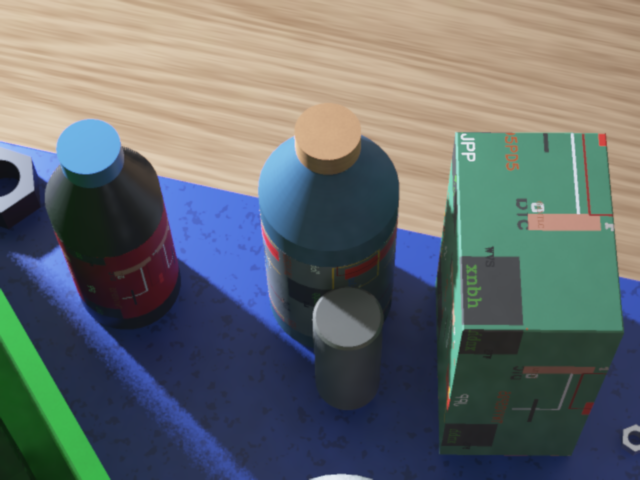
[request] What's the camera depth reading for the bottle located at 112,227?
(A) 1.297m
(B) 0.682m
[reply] (B)
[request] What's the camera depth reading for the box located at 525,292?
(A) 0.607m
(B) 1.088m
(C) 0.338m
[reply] (A)
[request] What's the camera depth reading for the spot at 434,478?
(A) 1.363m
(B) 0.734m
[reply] (B)
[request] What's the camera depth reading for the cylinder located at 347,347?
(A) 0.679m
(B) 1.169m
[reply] (A)
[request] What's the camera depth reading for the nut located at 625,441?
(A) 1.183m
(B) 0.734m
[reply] (B)
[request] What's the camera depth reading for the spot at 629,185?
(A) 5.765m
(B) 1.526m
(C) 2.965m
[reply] (B)
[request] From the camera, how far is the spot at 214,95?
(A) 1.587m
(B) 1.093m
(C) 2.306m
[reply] (A)
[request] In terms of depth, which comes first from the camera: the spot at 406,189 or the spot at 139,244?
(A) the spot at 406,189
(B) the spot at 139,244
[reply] (B)
